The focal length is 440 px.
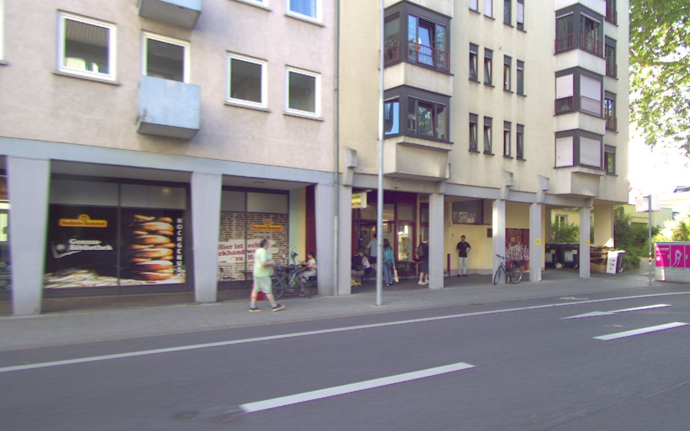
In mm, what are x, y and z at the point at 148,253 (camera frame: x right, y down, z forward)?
(-6094, 1138, 14148)

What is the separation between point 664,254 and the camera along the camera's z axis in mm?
20623

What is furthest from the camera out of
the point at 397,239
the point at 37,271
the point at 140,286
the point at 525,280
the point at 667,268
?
the point at 667,268

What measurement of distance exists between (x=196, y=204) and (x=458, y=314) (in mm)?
7290

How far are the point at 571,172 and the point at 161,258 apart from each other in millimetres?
16732

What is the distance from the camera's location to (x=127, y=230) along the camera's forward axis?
13796mm

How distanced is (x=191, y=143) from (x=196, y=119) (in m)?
0.91

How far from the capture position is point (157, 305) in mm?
10835

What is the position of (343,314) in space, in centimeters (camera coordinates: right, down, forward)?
(-3, 214, 994)

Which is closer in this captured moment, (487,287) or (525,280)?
(487,287)

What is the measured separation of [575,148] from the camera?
18925 millimetres

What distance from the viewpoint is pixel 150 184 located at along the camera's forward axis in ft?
46.9

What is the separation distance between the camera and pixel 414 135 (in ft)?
47.2

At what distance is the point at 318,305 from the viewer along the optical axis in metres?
11.0

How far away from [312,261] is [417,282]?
384cm

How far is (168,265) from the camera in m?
14.4

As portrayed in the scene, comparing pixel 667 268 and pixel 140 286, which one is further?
pixel 667 268

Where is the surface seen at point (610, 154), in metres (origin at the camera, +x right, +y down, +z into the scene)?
(13.67, -3.02, 22.29)

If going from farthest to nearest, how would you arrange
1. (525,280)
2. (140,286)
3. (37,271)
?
(525,280) > (140,286) > (37,271)

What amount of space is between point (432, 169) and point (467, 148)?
277cm

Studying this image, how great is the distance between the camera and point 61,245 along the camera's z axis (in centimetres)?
1305

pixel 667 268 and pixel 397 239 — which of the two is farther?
pixel 667 268

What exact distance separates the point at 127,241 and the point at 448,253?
13217 millimetres
